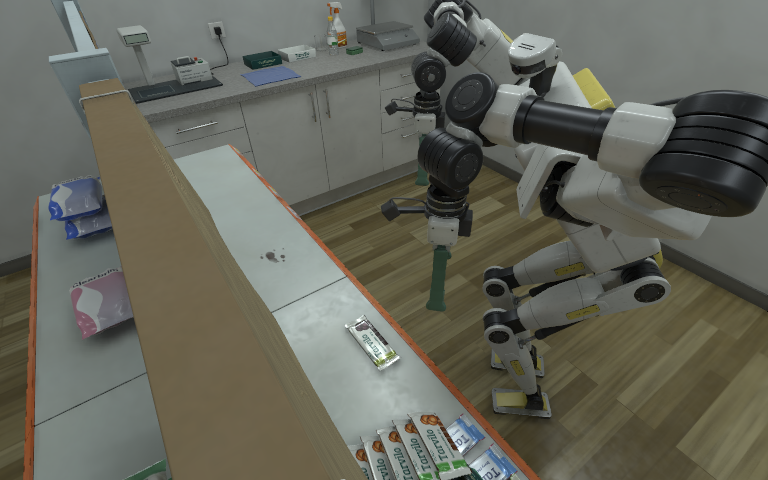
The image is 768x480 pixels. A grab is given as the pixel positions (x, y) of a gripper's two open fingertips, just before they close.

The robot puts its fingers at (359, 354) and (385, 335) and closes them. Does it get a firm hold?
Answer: Yes

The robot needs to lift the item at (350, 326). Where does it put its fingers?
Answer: [[356, 351], [385, 334]]

